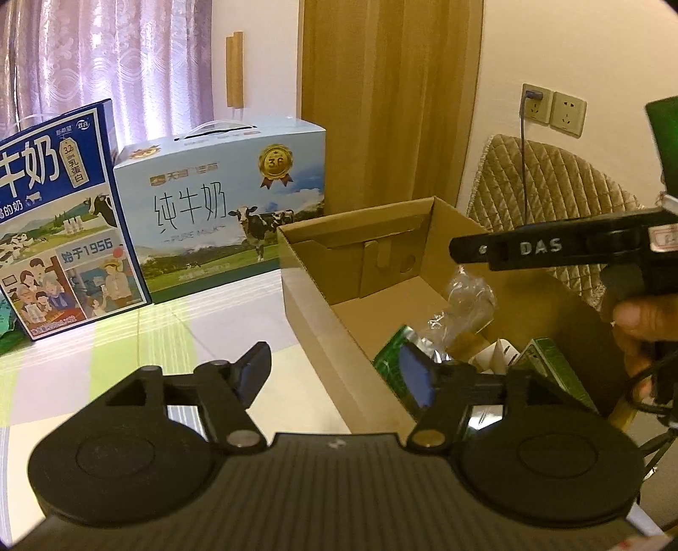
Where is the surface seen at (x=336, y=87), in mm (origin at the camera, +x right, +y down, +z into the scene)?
(-2, -322, 488)

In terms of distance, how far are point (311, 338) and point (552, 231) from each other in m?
0.226

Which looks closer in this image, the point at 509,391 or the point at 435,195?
the point at 509,391

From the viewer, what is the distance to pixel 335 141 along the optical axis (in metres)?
0.550

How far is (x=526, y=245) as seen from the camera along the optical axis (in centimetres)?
13.5

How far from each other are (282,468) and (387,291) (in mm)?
384

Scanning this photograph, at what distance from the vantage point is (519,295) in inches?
11.68

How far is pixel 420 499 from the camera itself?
0.140ft

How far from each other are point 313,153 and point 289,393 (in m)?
0.290

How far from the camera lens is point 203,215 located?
1.178ft

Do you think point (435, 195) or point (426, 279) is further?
point (435, 195)

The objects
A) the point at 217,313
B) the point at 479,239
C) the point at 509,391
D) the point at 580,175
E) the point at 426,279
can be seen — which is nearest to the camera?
the point at 509,391

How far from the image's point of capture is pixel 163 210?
12.90 inches

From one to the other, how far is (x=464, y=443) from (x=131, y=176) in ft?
1.221

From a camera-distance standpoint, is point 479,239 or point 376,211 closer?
point 479,239

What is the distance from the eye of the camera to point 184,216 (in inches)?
13.62

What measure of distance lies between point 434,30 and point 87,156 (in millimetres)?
673

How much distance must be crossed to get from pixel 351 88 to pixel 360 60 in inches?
2.34

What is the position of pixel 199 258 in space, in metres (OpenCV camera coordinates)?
(-0.179, -0.017, 0.386)

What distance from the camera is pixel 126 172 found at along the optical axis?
0.281 metres

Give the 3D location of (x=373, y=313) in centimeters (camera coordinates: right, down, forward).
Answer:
(4.5, 5.3, 39.5)

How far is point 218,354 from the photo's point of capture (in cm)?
33.0

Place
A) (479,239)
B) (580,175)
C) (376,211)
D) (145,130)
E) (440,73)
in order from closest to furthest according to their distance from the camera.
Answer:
(479,239) → (376,211) → (580,175) → (440,73) → (145,130)
